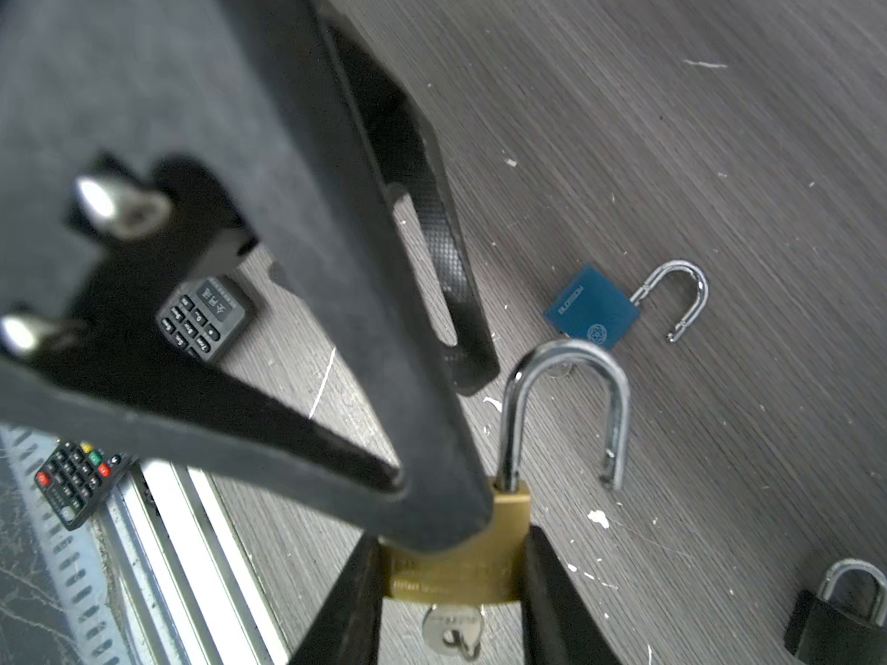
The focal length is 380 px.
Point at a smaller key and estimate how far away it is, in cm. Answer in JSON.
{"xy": [450, 624], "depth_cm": 9.8}
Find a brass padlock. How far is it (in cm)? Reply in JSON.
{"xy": [473, 574], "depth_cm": 8.6}
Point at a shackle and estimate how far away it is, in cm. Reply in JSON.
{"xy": [560, 351], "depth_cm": 8.2}
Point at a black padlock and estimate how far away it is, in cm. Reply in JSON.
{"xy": [830, 635], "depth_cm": 17.0}
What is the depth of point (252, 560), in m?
0.23
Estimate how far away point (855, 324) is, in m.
0.19
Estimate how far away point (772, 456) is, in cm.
19.0
